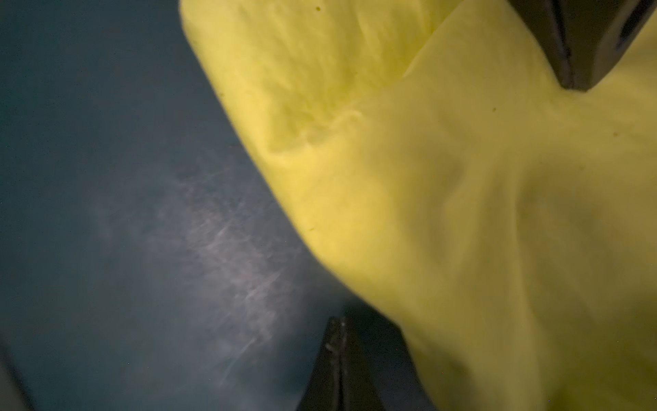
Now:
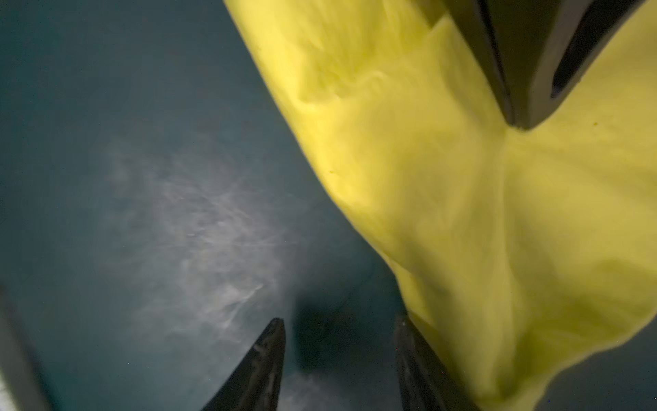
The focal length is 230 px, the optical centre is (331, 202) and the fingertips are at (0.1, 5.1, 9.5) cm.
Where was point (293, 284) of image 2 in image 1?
[287, 335]
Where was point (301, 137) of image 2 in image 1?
[276, 191]
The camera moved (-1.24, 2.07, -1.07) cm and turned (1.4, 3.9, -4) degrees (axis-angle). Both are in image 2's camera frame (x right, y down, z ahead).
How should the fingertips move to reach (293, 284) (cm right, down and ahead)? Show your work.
Match in image 1: (287, 335)
Lens distortion: small
Without the rotation = (287, 335) rotated by (-1.4, -3.9, 4) degrees = (260, 341)
Shift in y = 341 - 284 = 57 px
Pixels from centre = 341 - 202 = 139 px
Depth = (focal length * move down - pixels from centre * move ahead) / shift = (230 * 2.07 - 139 * (-1.07)) / 57 = (476.1 - (-148.73)) / 57 = 624.83 / 57 = 11.0 cm
Right of the camera ~ -1.9 cm
Down from the camera ~ 3.6 cm
Offset = (right, down, depth) - fingertips = (-1.9, 3.6, 11.0) - (0.1, 5.1, 9.5) = (-2.0, -1.5, 1.5) cm
Between the fingers? no
